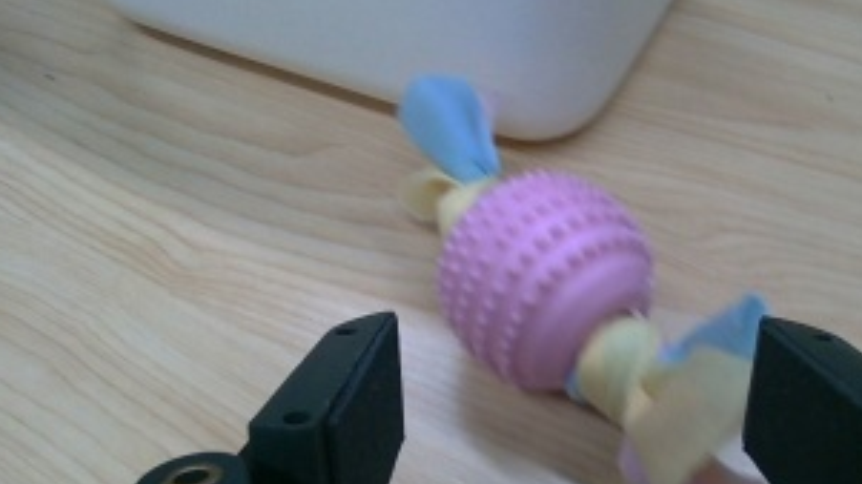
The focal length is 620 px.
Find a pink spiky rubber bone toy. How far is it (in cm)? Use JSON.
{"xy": [548, 276], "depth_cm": 14.3}
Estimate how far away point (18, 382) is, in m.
0.19
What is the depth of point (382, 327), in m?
0.10
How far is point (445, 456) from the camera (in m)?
0.17
